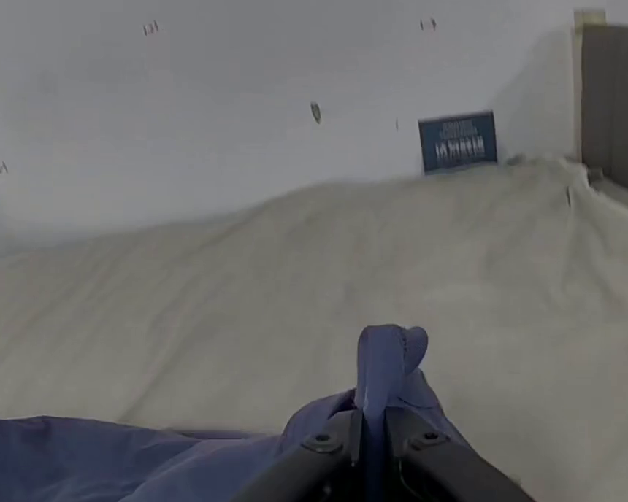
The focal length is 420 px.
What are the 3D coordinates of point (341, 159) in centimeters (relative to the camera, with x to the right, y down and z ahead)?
(6.1, -21.1, 93.9)

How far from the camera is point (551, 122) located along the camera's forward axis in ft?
2.73

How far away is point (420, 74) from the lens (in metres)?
0.82

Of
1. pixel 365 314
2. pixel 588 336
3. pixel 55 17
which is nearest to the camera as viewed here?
pixel 588 336

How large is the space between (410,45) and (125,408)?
0.83 meters

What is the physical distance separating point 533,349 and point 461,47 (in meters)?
0.69

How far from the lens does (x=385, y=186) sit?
84.3 cm

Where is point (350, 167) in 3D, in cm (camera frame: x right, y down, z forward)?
(8.3, -19.4, 94.6)

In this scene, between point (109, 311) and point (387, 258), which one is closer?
point (387, 258)

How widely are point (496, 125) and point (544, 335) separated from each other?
24.96 inches

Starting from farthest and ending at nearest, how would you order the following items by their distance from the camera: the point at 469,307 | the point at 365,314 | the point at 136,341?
the point at 136,341
the point at 365,314
the point at 469,307

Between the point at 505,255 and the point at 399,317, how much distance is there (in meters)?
0.18

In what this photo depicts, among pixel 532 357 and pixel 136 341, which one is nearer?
pixel 532 357

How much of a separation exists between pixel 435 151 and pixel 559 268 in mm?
512

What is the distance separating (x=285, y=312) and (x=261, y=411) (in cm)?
16.2

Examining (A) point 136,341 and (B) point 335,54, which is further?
(B) point 335,54

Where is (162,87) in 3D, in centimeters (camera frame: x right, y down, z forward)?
(-36.6, -37.6, 89.4)

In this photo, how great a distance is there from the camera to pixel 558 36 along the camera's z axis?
730mm

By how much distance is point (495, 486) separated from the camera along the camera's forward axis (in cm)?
6.5

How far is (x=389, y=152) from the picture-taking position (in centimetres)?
91.8

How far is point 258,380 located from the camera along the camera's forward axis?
1.477ft

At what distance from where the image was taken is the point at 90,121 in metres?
0.95

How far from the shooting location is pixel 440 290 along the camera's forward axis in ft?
1.65
